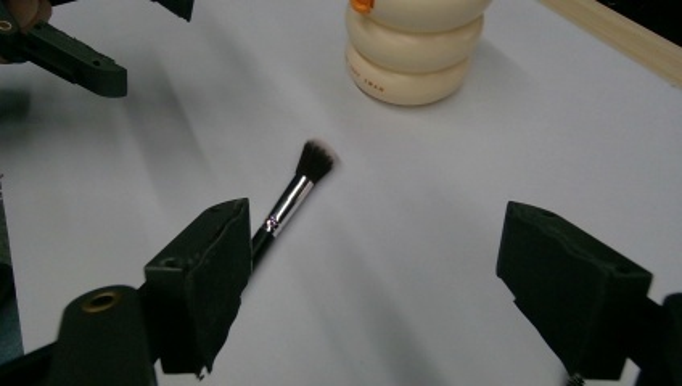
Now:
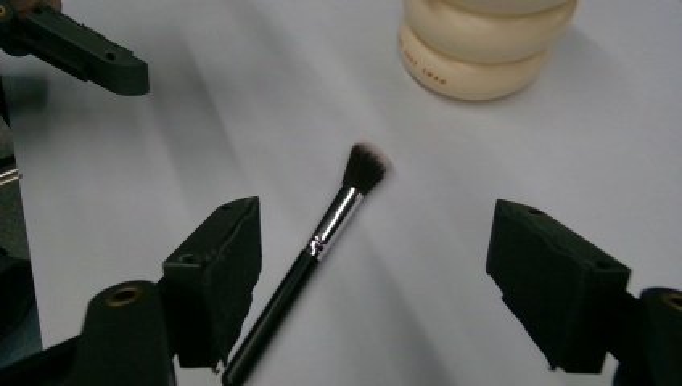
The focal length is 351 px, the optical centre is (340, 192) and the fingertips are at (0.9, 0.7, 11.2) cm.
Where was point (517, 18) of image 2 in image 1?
[437, 35]
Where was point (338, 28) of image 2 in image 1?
[295, 49]
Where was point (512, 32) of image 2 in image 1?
[435, 47]
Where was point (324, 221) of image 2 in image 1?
[278, 203]
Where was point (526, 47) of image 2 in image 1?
[447, 58]
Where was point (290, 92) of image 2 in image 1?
[252, 102]
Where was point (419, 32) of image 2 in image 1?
[360, 50]
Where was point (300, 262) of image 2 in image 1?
[256, 238]
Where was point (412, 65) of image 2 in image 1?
[356, 76]
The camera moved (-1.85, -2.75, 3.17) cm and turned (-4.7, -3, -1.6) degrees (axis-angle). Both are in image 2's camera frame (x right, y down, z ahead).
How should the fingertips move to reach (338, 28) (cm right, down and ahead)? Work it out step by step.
In image 1: (295, 49)
Lens distortion: small
Without the rotation = (295, 49) rotated by (4.7, 3, 1.6) degrees = (317, 14)
Disparity in x = 317 − 338 = -21 px
Pixels from centre = 317 − 340 = -23 px
Depth = (focal length × move right − pixels from centre × move ahead) ÷ disparity = (351 × (-1.85) − (-23) × 3.17) ÷ (-21) = (-649.35 − (-72.91)) ÷ (-21) = -576.44 ÷ (-21) = 27.4 cm
Right of the camera = (x − centre x) × depth ÷ focal length = (338 − 340) × 27.4 ÷ 351 = -0.2 cm
Down from the camera = (y − centre y) × depth ÷ focal length = (28 − 192) × 27.4 ÷ 351 = -12.8 cm
Offset = (right, down, depth) − fingertips = (-0.2, -12.8, 27.4) − (0.9, 0.7, 11.2) = (-1.1, -13.5, 16.2) cm
Between the fingers? no
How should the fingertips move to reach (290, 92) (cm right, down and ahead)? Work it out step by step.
In image 1: (252, 102)
Lens distortion: small
Without the rotation = (252, 102) rotated by (4.7, 3, 1.6) degrees = (272, 70)
Disparity in y = 70 − 92 = -22 px
Pixels from centre = 70 − 192 = -122 px
Depth = (focal length × move down − pixels from centre × move ahead) ÷ disparity = (351 × (-2.75) − (-122) × 3.17) ÷ (-22) = (-965.25 − (-386.74)) ÷ (-22) = -578.51 ÷ (-22) = 26.3 cm
Right of the camera = (x − centre x) × depth ÷ focal length = (290 − 340) × 26.3 ÷ 351 = -3.7 cm
Down from the camera = (y − centre y) × depth ÷ focal length = (92 − 192) × 26.3 ÷ 351 = -7.5 cm
Offset = (right, down, depth) − fingertips = (-3.7, -7.5, 26.3) − (0.9, 0.7, 11.2) = (-4.6, -8.2, 15.1) cm
Between the fingers? no
